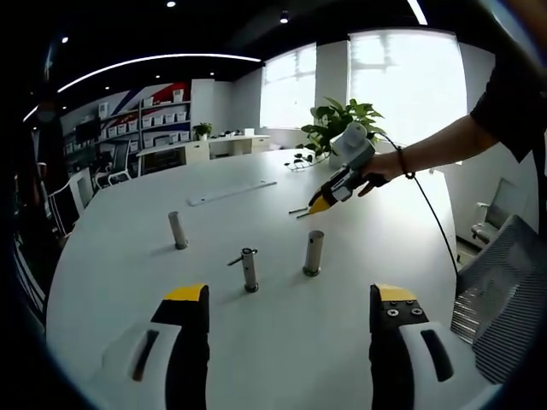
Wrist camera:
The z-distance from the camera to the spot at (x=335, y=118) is 777 millimetres.
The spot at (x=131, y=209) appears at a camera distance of 392 millimetres.
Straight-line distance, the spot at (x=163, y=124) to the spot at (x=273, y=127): 3153 millimetres.
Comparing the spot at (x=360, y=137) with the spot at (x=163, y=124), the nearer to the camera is the spot at (x=360, y=137).
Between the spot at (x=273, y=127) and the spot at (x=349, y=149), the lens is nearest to the spot at (x=349, y=149).
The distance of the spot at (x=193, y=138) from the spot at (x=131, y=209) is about 3427 millimetres.
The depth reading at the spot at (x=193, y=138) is 3163 millimetres.
